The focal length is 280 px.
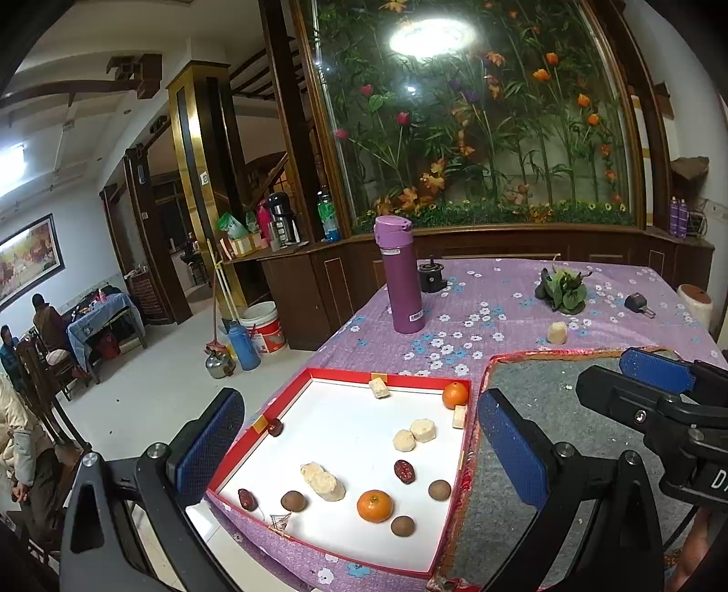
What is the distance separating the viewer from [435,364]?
0.45 meters

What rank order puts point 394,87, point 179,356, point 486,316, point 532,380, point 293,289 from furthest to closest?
point 179,356 → point 293,289 → point 394,87 → point 486,316 → point 532,380

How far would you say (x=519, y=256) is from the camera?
4.300 feet

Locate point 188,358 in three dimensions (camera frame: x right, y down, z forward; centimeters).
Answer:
(-164.0, 47.4, 228.2)

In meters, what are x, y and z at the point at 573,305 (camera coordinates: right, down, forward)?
(0.434, -0.005, 0.456)

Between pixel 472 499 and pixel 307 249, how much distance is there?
1.63m

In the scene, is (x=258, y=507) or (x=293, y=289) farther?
(x=293, y=289)

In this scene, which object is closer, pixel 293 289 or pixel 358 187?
pixel 358 187

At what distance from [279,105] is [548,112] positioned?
1.59m

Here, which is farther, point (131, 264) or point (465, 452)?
point (131, 264)

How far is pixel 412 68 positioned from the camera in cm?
109.2

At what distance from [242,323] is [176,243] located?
354.4 centimetres

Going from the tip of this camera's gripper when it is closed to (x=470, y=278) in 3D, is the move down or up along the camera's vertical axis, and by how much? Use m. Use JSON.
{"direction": "up", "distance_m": 0.115}

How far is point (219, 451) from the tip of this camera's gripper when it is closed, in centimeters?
7.2

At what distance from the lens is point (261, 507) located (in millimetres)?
241

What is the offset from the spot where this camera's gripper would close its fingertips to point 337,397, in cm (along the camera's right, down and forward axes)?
(-3.6, 10.1, 28.0)

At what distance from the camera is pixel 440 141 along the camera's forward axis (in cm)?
126.5

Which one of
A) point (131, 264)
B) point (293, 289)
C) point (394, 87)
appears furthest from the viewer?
point (131, 264)

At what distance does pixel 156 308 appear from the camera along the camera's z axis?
3.27 meters

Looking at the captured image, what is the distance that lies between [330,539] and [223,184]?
2.37 meters

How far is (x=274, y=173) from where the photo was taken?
193.6 cm

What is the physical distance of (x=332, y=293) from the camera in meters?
1.79

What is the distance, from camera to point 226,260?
6.542ft

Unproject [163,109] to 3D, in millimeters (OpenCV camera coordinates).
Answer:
(-2042, -2057, 1790)

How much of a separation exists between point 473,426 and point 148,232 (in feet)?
12.94

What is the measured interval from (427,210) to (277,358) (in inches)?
57.85

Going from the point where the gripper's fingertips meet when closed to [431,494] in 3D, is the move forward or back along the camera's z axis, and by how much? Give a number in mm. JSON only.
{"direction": "forward", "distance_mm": 92}
